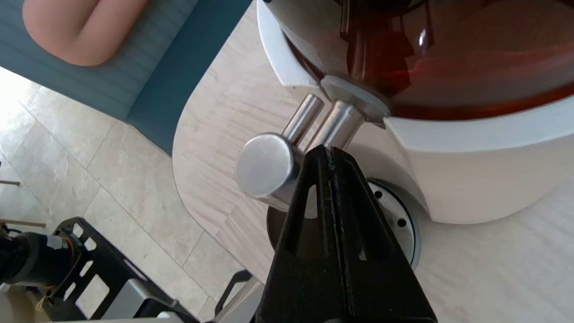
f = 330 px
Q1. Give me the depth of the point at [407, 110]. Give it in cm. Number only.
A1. 13.5

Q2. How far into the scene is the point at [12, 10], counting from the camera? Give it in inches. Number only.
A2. 32.4

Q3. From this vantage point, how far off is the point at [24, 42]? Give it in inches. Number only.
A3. 34.1

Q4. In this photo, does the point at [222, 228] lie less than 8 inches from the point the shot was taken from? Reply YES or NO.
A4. NO.

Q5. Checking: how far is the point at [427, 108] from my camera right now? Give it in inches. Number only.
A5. 5.2

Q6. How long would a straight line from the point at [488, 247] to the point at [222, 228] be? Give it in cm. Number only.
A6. 30.9

